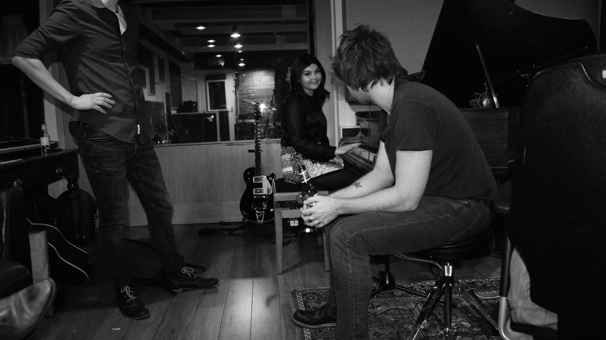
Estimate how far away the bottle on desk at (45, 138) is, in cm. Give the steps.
Edge pixels: (43, 123), (46, 154)
True span ≈ 20.7 cm
Apparent span = √((46 − 43)² + (154 − 123)²) = 31 px
Focal length ≈ 450 px
Distance = focal length × true span / apparent span = 450 × 20.7 / 31 = 300.5 cm
